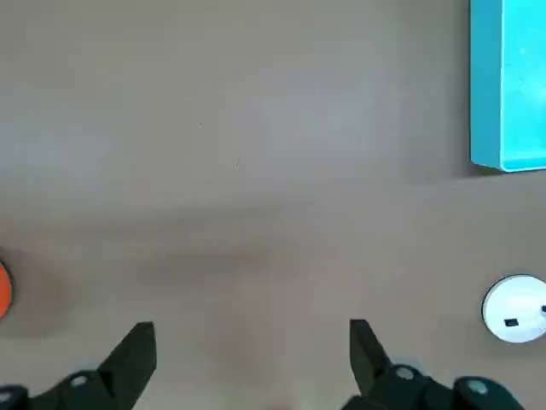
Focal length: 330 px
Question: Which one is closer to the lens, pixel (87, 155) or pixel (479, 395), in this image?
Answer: pixel (479, 395)

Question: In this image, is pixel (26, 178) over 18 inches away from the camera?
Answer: yes

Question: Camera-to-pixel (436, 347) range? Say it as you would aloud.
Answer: twenty-five inches

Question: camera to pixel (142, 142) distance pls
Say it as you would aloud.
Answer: twenty-three inches

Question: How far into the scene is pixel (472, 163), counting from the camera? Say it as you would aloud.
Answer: twenty-three inches

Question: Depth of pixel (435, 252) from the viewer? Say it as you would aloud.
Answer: twenty-four inches

